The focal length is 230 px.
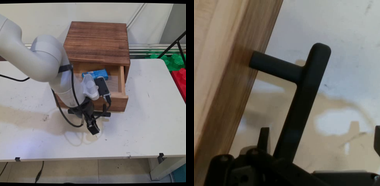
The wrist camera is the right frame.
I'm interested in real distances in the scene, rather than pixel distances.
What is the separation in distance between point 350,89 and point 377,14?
81 millimetres

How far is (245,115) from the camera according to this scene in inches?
9.51

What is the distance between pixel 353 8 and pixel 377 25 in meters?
0.030

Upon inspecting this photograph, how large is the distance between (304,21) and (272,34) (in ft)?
0.117

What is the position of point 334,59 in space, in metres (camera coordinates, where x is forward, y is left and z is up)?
(0.243, -0.049, 0.034)

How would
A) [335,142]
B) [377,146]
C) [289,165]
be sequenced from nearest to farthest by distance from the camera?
[289,165]
[377,146]
[335,142]

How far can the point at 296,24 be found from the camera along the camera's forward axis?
245mm

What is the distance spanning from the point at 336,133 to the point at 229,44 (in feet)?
0.535

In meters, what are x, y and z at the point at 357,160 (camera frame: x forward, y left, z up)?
(0.238, -0.070, -0.067)

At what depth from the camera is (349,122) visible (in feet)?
0.786

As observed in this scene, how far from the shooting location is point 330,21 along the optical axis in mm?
245

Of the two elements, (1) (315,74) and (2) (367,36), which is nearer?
(1) (315,74)

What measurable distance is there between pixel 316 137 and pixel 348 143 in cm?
3.3

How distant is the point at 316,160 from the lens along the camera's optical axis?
9.37 inches

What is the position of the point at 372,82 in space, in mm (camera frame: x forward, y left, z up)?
(241, -86, 11)

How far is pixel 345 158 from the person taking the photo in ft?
0.780

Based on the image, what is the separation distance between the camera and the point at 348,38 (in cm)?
24.4

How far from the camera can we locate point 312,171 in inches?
9.37

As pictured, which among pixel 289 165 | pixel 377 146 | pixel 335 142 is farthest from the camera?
pixel 335 142

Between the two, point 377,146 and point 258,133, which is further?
point 258,133

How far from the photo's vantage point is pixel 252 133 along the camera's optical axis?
24.0cm

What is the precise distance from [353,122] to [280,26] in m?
0.124
